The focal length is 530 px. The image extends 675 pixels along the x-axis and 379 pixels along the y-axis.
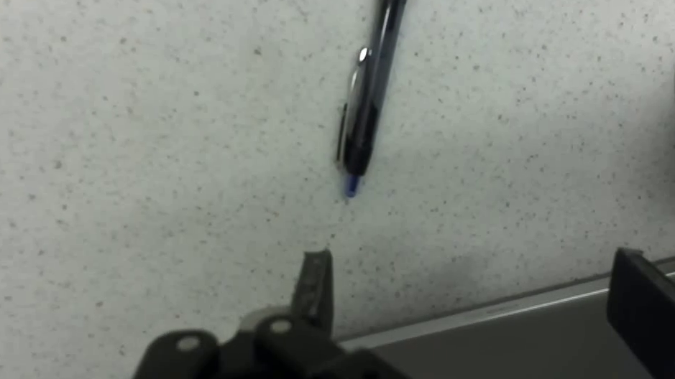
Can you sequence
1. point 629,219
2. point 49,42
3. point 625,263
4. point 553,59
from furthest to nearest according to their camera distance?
point 629,219 → point 553,59 → point 49,42 → point 625,263

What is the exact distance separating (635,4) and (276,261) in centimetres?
19.0

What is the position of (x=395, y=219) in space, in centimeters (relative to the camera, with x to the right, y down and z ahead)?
(2.6, 1.3, 23.4)

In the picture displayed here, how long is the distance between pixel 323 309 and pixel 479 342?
0.12 metres

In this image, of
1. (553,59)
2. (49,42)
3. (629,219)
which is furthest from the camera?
(629,219)

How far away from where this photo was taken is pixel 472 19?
0.708 ft

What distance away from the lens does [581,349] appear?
242 millimetres

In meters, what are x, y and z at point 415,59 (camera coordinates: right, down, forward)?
(0.032, -0.054, 0.217)

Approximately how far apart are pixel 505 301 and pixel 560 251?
3.6 centimetres

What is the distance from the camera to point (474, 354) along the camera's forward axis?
228mm

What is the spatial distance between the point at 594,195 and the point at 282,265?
0.15 metres

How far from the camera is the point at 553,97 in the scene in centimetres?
22.8

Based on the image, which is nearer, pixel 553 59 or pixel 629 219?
pixel 553 59

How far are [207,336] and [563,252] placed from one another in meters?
0.19

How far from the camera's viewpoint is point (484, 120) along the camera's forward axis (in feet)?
0.75

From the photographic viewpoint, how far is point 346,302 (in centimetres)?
24.2

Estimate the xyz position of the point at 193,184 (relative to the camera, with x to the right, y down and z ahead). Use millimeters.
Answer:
(-59, -2, 220)

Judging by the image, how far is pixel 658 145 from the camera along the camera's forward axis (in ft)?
0.79

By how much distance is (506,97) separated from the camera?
226 mm

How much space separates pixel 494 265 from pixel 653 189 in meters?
0.09

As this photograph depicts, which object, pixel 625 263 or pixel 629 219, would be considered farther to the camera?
pixel 629 219

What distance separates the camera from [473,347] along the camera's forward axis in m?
0.23

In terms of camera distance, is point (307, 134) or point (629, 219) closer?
point (307, 134)
